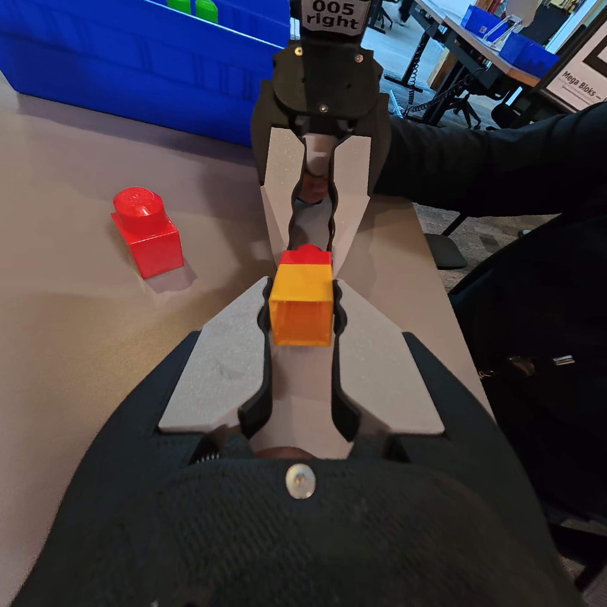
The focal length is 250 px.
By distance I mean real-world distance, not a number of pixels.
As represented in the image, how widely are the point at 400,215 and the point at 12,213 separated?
0.372 metres

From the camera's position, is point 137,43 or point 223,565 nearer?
point 223,565

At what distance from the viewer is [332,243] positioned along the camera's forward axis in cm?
17.1

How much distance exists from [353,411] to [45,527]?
15.8cm

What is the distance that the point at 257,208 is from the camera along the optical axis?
0.265 m

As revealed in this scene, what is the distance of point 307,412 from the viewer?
6.83 inches

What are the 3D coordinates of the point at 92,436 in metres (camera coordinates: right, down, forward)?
(-0.114, 0.072, 0.137)

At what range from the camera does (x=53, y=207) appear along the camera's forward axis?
20.2cm

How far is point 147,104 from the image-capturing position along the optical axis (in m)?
0.271

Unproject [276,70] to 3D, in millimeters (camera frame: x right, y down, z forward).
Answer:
(-18, -155, 169)

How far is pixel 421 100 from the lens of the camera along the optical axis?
310.3 centimetres

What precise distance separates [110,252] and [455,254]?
24.96 inches

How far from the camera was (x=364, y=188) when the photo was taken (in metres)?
0.174

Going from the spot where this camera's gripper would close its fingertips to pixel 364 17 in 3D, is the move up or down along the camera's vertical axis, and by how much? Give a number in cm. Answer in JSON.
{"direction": "up", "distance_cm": 15.6}

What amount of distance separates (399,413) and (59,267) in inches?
9.17

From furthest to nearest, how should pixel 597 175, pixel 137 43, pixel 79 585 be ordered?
pixel 597 175 > pixel 137 43 > pixel 79 585

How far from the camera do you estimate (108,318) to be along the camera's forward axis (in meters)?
0.170

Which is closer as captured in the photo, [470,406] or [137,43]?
[470,406]

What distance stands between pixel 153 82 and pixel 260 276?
22.7 cm

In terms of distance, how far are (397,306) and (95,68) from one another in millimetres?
366

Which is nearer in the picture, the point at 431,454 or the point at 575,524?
the point at 431,454

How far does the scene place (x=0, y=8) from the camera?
0.204 metres

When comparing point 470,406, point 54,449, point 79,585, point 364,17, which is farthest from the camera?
point 364,17

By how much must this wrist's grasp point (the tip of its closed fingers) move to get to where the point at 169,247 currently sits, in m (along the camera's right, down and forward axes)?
(-0.095, -0.026, 0.029)

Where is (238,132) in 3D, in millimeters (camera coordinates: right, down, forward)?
(-77, -201, 299)

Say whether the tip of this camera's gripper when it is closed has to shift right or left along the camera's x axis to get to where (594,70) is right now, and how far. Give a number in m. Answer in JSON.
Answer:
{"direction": "right", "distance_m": 0.716}

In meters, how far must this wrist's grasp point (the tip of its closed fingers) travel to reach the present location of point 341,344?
0.072
